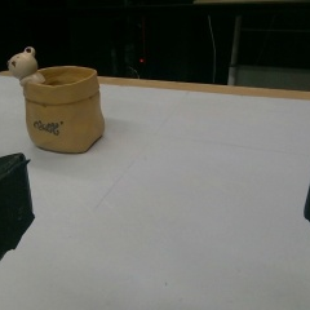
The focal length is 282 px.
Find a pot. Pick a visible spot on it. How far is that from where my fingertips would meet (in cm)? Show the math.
Where the fingertips would meet: at (166, 171), depth ≈ 11.2 cm
Pot: at (64, 110), depth ≈ 27.5 cm
Forward = object depth - fingertip depth = 27.5 - 11.2 = 16.3 cm
Right of the fingertips ≈ -8.7 cm
Down from the fingertips ≈ -5.0 cm
Total distance = √(forward² + right² + down²) = √(16.3² + (-8.7)² + (-5.0)²) = 19.1 cm
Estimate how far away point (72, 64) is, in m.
1.455
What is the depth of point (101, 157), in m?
0.295
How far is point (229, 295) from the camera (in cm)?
16.0
